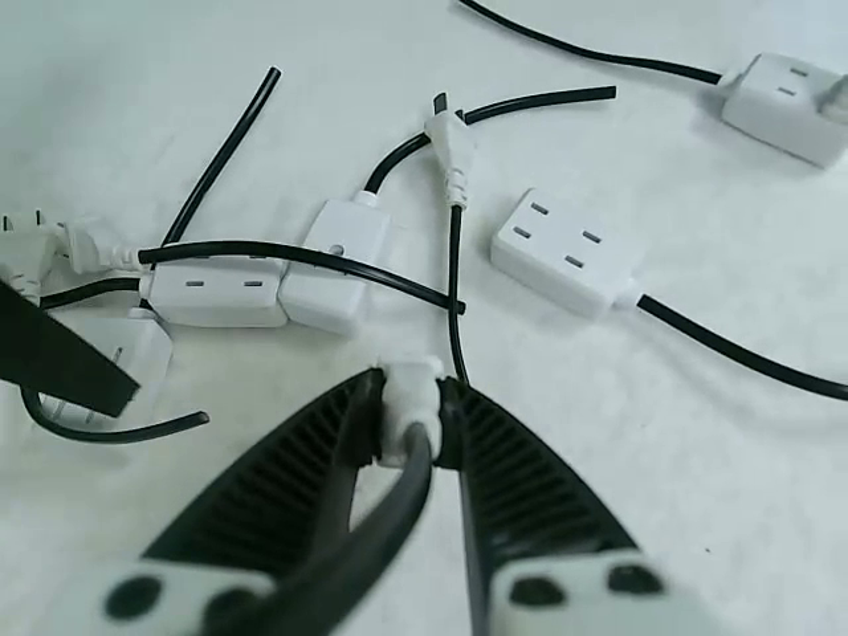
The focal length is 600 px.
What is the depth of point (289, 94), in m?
0.290
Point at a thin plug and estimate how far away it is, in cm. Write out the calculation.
Location: (451, 139)
Edges: (437, 155), (474, 144)
Span in the image = √((474 − 437)² + (155 − 144)²) = 39 px
Actual span ≈ 1.7 cm
Distance from the camera = focal length × actual span / span in the image = 600 × 1.7 / 39 = 26.2 cm
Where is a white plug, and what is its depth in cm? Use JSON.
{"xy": [408, 429], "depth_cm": 12.2}
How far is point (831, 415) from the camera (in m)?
0.199
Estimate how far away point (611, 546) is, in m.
0.083
